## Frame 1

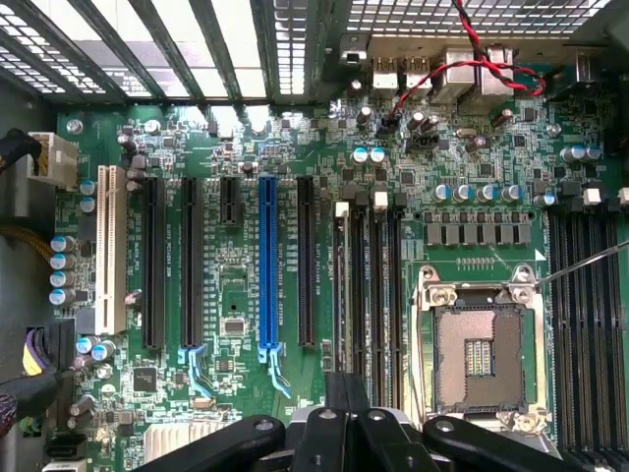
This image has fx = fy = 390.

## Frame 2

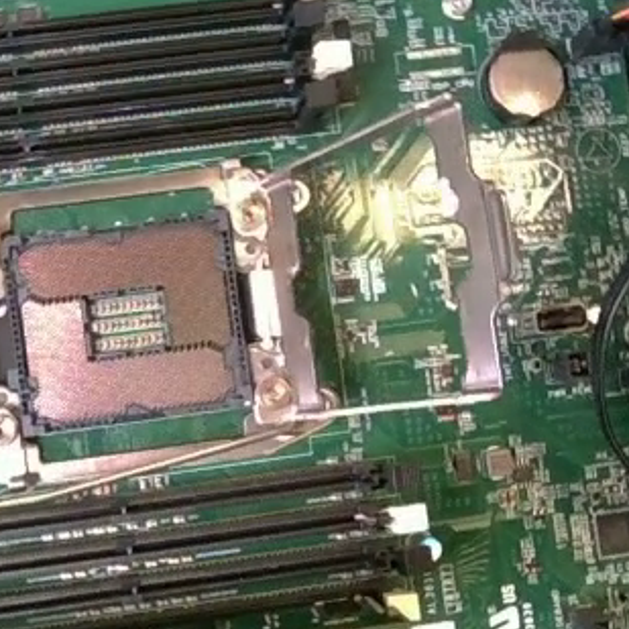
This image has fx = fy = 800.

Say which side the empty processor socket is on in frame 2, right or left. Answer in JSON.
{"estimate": "left"}

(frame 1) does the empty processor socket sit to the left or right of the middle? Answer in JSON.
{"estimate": "right"}

